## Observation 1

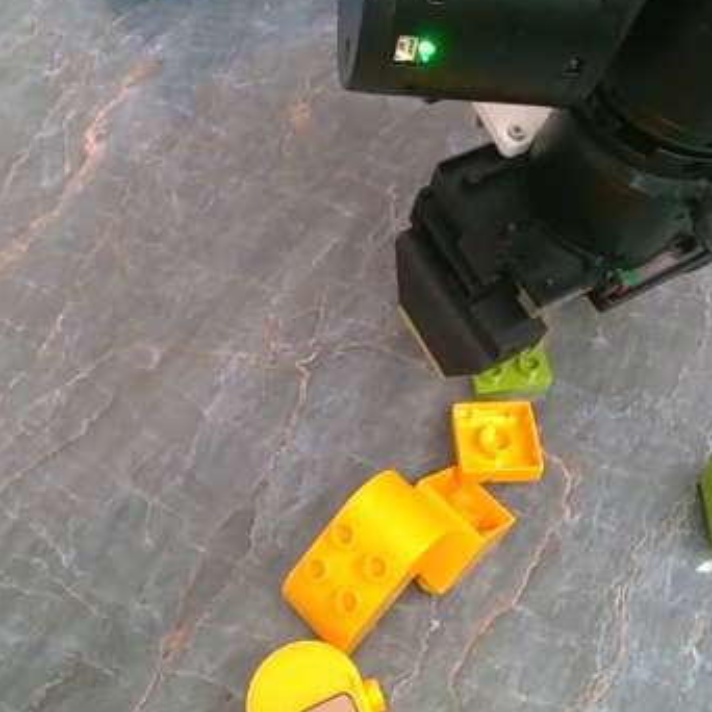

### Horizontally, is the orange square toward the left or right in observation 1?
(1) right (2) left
1

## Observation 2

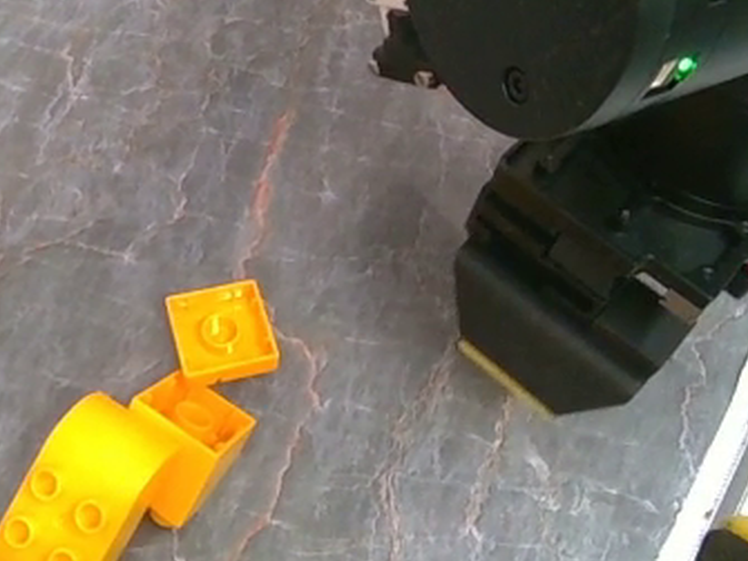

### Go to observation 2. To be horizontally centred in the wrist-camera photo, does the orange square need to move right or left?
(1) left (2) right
2

